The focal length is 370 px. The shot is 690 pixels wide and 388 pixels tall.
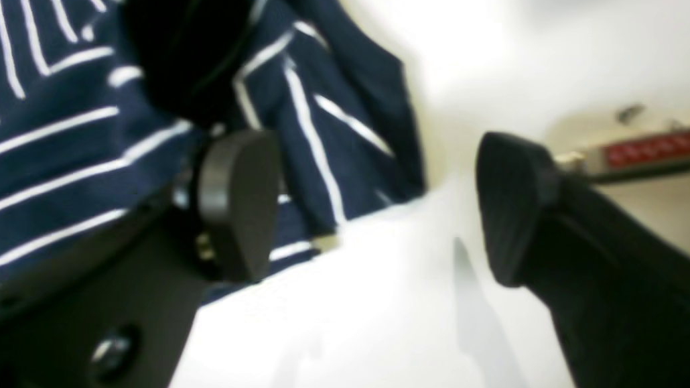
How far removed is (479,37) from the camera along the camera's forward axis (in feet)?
0.565

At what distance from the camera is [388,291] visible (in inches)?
7.68

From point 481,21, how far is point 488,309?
14.3 centimetres

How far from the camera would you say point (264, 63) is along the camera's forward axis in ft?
0.649

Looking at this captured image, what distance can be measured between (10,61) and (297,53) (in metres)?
0.206

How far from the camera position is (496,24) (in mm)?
170

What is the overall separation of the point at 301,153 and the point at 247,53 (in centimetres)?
6.1

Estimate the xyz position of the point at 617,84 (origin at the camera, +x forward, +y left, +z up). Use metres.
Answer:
(0.156, -0.125, 0.050)

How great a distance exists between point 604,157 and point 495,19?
0.270 ft

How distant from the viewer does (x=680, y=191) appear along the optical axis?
152mm

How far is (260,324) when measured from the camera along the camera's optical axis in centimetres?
21.8

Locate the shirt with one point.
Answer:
[45,124]

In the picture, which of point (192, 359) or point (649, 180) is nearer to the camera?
point (649, 180)

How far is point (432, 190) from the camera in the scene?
0.609ft

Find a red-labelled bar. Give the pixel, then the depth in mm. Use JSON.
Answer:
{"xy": [654, 148], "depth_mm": 144}

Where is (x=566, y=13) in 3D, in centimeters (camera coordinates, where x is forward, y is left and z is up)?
(16.1, -10.4, 8.5)

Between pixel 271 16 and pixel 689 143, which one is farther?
pixel 271 16

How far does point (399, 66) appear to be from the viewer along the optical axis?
0.184m
